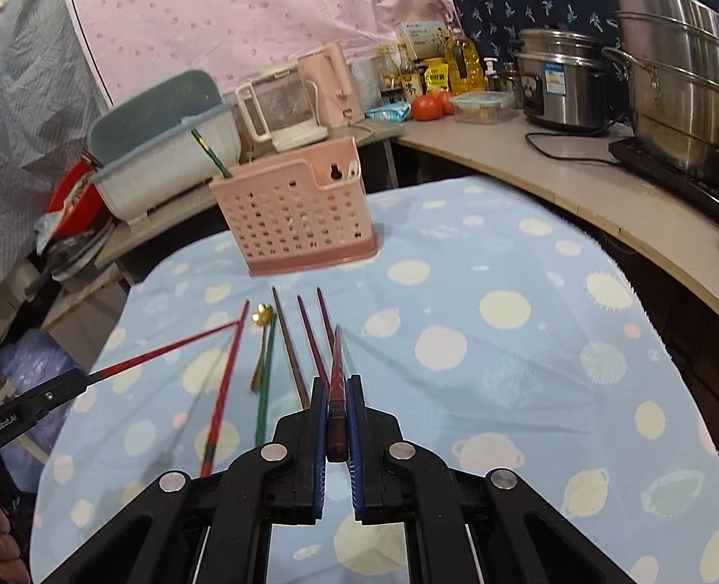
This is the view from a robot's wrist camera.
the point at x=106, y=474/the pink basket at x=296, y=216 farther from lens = The pink basket at x=296, y=216.
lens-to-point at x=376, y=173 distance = 86.4 cm.
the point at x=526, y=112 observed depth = 66.4 cm.
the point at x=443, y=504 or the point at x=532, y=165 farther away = The point at x=532, y=165.
